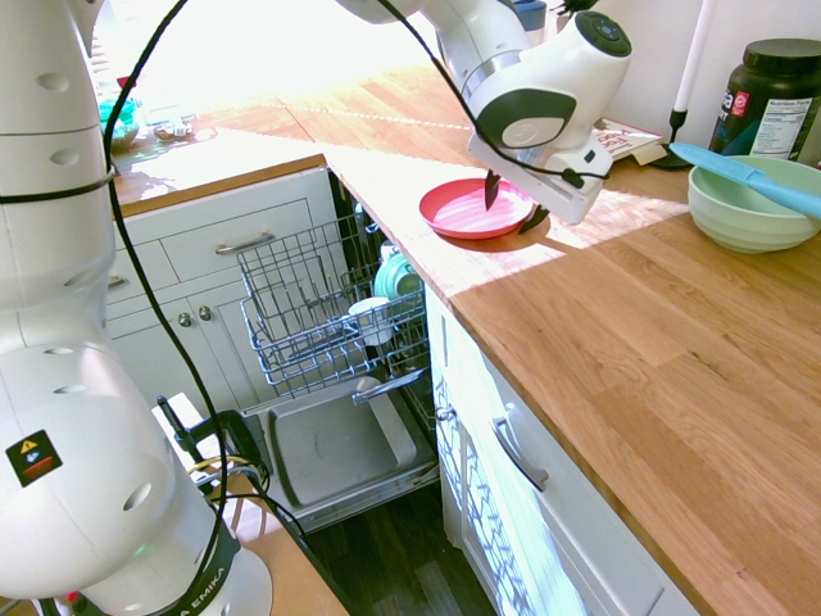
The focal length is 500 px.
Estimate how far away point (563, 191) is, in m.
0.686
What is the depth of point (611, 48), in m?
0.504
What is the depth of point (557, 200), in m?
0.701
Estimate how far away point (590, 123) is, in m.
0.594
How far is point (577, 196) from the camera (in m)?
0.669
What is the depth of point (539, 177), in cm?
69.5
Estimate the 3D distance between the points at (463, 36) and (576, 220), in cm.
28.7
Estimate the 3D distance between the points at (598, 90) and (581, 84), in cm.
2.4
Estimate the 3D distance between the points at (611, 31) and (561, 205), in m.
0.236
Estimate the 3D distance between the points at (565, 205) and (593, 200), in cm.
4.1
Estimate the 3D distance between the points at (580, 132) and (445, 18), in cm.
20.4
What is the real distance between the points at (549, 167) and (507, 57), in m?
0.163
